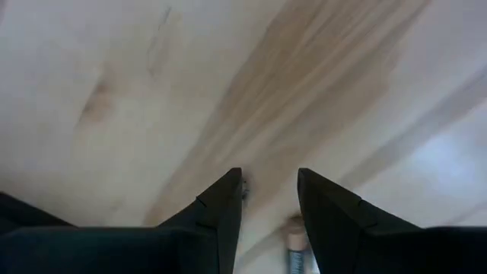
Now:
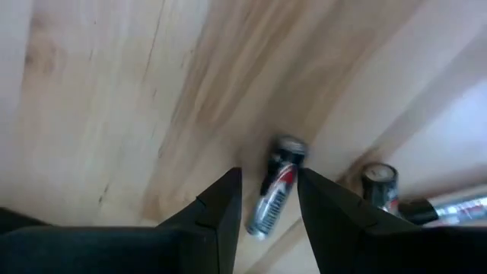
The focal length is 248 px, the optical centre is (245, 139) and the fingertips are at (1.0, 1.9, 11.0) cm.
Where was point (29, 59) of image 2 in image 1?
[87, 108]
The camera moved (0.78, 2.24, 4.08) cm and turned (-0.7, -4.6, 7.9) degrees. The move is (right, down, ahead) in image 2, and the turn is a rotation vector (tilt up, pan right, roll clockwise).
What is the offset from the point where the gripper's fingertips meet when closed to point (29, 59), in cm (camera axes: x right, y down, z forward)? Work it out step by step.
In image 1: (87, 108)
Lens distortion: small
With the camera's turn undone = (87, 108) rotated by (0.7, 4.6, -7.9) degrees = (111, 126)
Disparity in x = 111 - 29 = 82 px
Pixels from centre = 111 - 245 = -134 px
Depth = (focal length · move right - pixels from centre · move ahead) / disparity = (248 · 0.78 - (-134) · 4.08) / 82 = (193.44 - (-546.72)) / 82 = 740.16 / 82 = 9.0 cm
Right of the camera ≈ -8.0 cm
Down from the camera ≈ -3.0 cm
From the fingertips = (right, down, depth) - fingertips = (-8.0, -3.0, 9.0) - (1.0, 1.9, 11.0) = (-9.0, -4.9, -2.0) cm
Would the fingertips close on that exact spot? no
